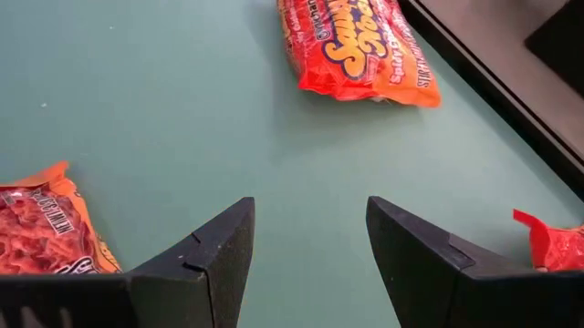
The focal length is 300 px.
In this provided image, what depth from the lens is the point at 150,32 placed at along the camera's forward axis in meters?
0.22

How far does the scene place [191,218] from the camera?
0.558ft

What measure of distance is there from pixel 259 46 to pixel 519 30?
2.79 m

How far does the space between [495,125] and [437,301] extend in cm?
26.0

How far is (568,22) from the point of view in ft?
6.38

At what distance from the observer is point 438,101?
24.6 centimetres

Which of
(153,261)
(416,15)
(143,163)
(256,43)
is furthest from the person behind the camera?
(416,15)

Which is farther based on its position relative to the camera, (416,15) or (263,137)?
(416,15)

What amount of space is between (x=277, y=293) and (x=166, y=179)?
92 mm

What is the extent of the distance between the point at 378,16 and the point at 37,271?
10.29 inches

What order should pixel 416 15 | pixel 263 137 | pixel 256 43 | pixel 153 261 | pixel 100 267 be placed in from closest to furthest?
pixel 153 261 → pixel 100 267 → pixel 263 137 → pixel 256 43 → pixel 416 15

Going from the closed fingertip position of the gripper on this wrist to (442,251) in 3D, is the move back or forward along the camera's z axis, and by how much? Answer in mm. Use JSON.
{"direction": "back", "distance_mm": 41}

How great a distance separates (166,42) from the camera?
224mm

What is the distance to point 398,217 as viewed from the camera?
0.293ft

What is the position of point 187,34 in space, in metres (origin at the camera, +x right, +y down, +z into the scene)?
(-0.081, -0.103, 0.232)

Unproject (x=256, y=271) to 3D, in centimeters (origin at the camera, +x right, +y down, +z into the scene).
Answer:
(-1.9, 5.9, 16.5)

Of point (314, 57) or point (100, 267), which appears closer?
point (100, 267)

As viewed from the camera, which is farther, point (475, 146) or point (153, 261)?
point (475, 146)

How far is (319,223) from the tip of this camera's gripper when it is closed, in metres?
0.08

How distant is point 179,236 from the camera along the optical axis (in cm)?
16.4

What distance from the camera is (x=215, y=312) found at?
0.06 meters

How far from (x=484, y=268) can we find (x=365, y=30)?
0.20 metres

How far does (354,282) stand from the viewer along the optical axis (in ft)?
0.57

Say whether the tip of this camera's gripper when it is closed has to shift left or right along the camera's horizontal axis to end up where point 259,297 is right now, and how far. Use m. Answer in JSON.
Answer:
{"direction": "left", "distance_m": 0.028}

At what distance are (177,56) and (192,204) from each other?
116mm

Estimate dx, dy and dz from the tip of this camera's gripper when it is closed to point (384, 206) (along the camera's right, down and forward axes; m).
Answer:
(0.020, -0.005, -0.011)

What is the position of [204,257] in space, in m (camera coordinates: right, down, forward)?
(-0.019, 0.020, 0.064)
